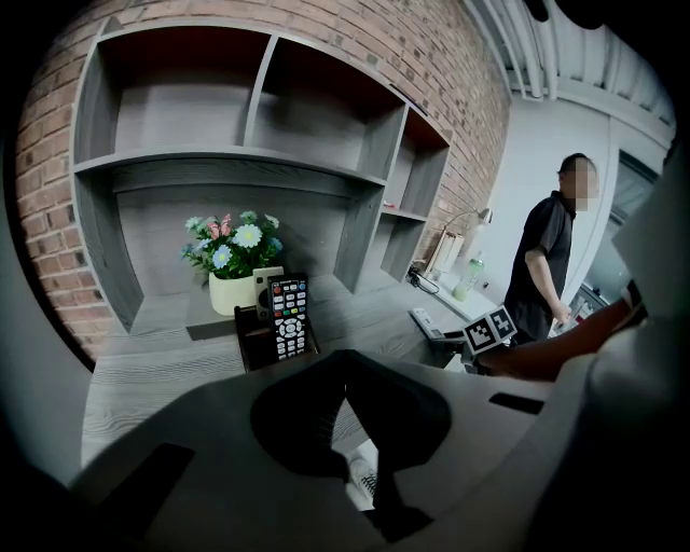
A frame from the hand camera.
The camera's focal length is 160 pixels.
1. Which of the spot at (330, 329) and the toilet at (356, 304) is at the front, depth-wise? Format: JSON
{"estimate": null}
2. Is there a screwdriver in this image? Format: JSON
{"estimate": false}
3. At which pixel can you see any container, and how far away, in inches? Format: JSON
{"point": [251, 337], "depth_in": 7.7}
